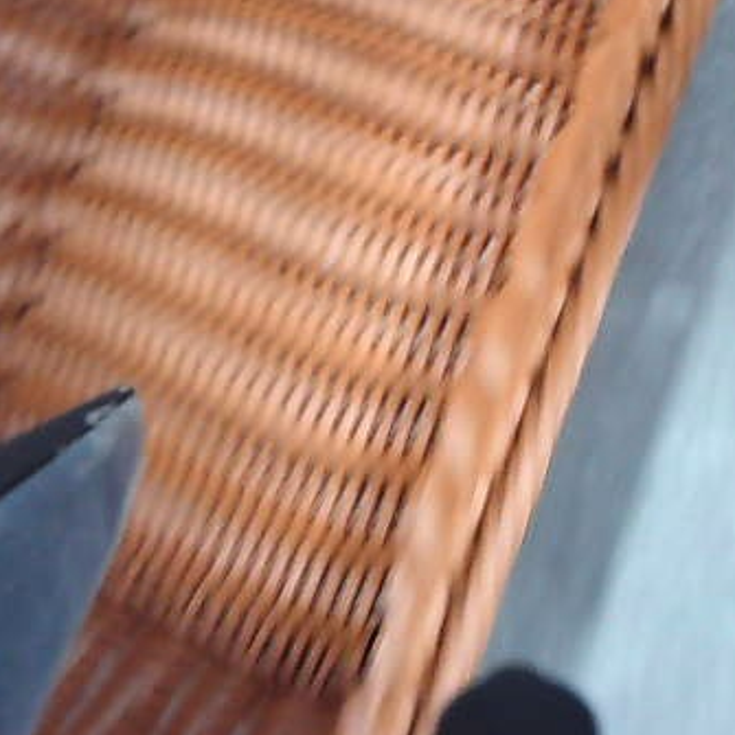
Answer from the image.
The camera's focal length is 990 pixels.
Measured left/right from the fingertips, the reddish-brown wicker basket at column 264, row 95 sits 6.5 centimeters left.
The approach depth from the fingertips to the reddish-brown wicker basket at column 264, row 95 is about 15.1 centimeters.
